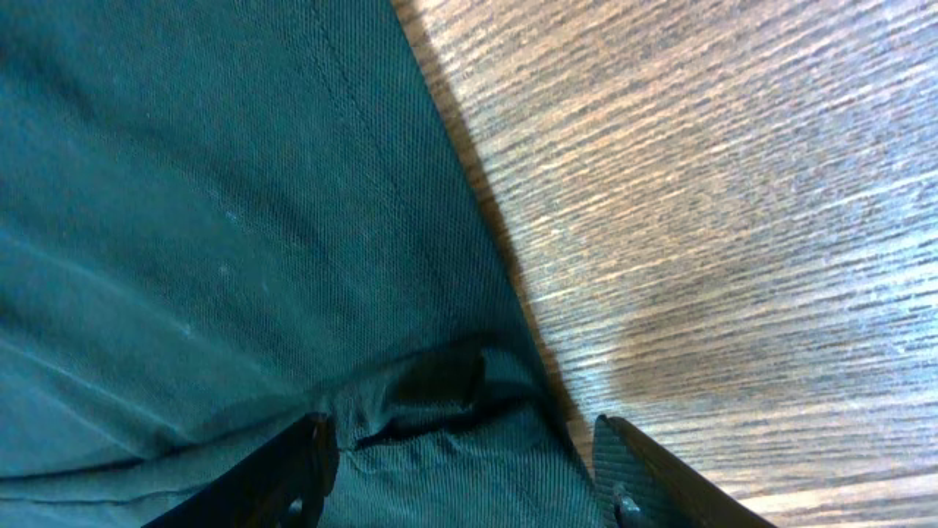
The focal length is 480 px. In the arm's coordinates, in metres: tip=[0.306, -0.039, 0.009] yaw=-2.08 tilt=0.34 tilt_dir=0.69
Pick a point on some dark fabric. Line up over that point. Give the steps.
Dark fabric: at (252, 272)
Where the gripper would land: (488, 388)
Offset right in the picture ≈ -0.067 m
Offset up in the picture ≈ 0.020 m
Picture right, in the arm's axes = (cos(yaw), sin(yaw)) = (cos(-2.08), sin(-2.08)) = (-0.487, -0.873)
Picture up, in the arm's axes = (-sin(yaw), cos(yaw)) = (0.873, -0.487)
Move = offset right × picture right + offset up × picture up = -0.067 × (-0.487, -0.873) + 0.020 × (0.873, -0.487) = (0.050, 0.049) m
Goal = tip + move = (0.306, -0.039) + (0.050, 0.049) = (0.356, 0.010) m
Distance to move = √(0.050² + 0.049²) = 0.070 m
Already lined up (within 0.02 m)? 0.070 ≥ 0.02, so no
